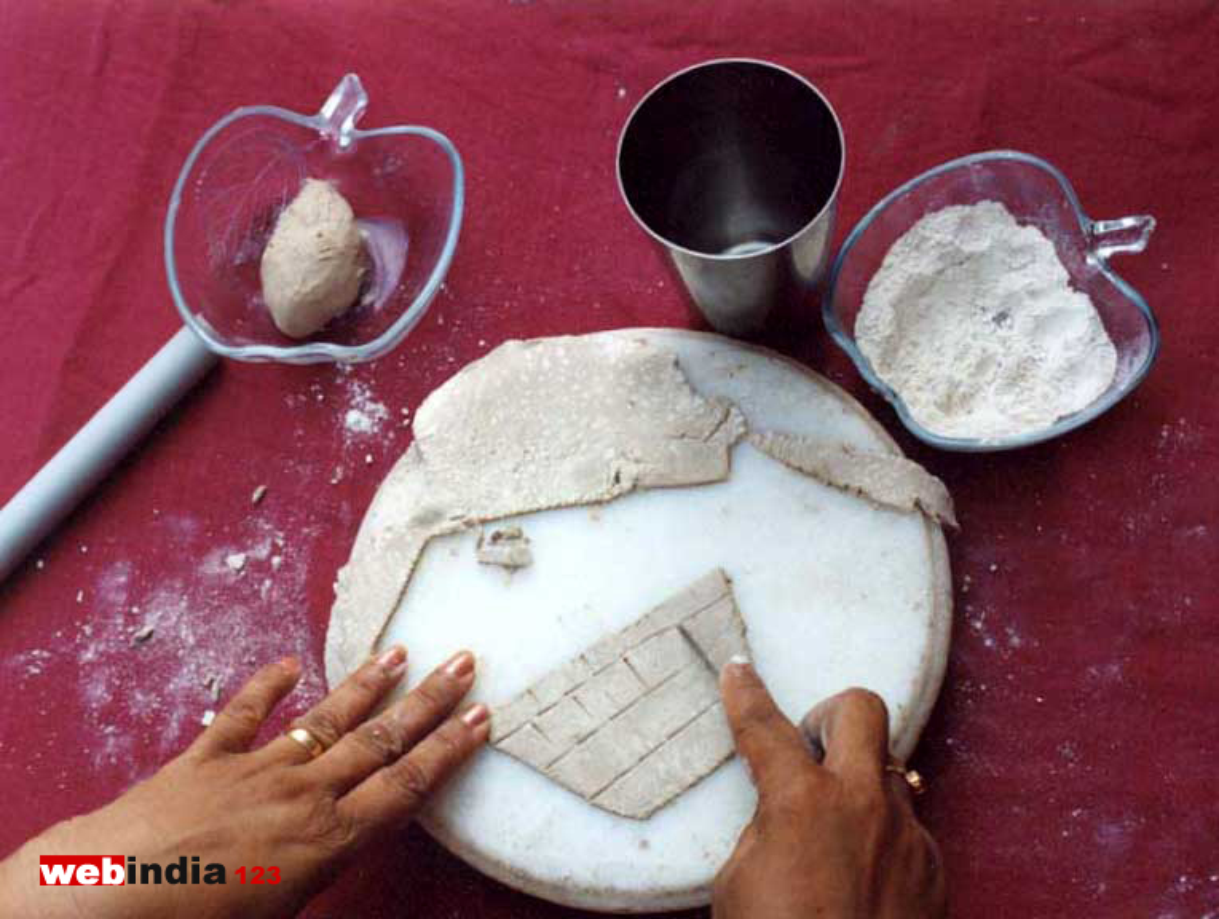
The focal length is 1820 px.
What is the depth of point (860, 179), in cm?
75.1
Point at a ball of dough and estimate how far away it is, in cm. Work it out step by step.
Pixel: (311, 260)
Opposite edges: (297, 337), (327, 182)
Apparent span = sqrt((327 - 297)**2 + (337 - 182)**2) = 158 px
True span ~ 6.3 cm
Distance = focal length * true span / apparent span = 1820 * 6.3 / 158 = 72.6 cm
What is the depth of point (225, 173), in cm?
74.4
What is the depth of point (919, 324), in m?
0.697
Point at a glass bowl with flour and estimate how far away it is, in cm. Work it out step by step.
Pixel: (990, 303)
Opposite edges: (836, 262), (1155, 348)
Apparent span = sqrt((1155 - 836)**2 + (348 - 262)**2) = 330 px
True span ~ 12.6 cm
Distance = focal length * true span / apparent span = 1820 * 12.6 / 330 = 69.5 cm
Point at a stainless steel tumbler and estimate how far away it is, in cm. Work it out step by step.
Pixel: (736, 184)
Opposite edges: (710, 63), (761, 327)
Apparent span = sqrt((761 - 710)**2 + (327 - 63)**2) = 269 px
True span ~ 10.3 cm
Distance = focal length * true span / apparent span = 1820 * 10.3 / 269 = 69.7 cm
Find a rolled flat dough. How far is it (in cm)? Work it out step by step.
Pixel: (629, 559)
Opposite edges: (332, 678), (897, 453)
Apparent span = sqrt((897 - 332)**2 + (678 - 453)**2) = 608 px
True span ~ 22.8 cm
Distance = focal length * true span / apparent span = 1820 * 22.8 / 608 = 68.2 cm
